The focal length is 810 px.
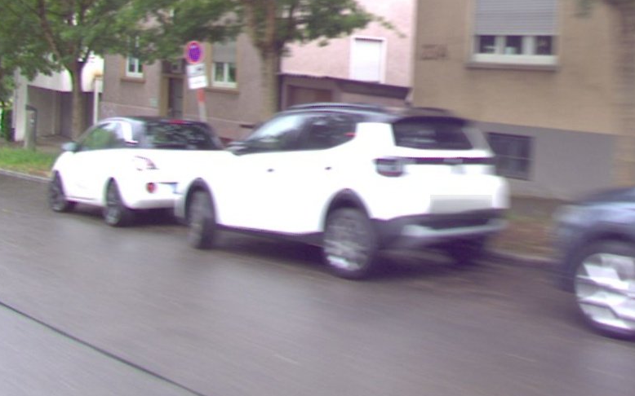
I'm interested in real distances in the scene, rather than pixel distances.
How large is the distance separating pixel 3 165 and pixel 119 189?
15.7 metres

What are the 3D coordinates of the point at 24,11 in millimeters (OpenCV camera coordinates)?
(-7863, -5043, 23752)

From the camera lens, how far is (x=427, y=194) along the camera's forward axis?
23.7 feet

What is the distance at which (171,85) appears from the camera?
86.6 ft

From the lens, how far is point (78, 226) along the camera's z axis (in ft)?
38.6

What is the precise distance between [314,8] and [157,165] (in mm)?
5796

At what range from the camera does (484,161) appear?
773cm

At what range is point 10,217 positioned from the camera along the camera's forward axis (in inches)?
506

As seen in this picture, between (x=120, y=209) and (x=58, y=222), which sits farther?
(x=58, y=222)

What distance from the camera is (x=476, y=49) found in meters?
14.7

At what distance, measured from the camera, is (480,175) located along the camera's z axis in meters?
7.75

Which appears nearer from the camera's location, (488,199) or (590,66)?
(488,199)

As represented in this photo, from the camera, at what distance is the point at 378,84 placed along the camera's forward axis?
23.3 metres

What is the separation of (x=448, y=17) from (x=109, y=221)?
7174mm

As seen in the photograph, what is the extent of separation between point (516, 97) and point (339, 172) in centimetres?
727

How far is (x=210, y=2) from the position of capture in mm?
16624

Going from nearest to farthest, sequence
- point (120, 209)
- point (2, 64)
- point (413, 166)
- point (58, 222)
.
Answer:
1. point (413, 166)
2. point (120, 209)
3. point (58, 222)
4. point (2, 64)

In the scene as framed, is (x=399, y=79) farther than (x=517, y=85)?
Yes

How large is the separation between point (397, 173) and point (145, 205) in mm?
4947

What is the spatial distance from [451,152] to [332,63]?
15.1 metres

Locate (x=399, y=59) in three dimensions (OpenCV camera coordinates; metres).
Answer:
(2.37, -3.89, 23.49)

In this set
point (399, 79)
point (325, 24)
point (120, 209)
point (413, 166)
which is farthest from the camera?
point (399, 79)

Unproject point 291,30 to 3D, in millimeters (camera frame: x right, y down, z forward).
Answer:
(-517, -3319, 16775)
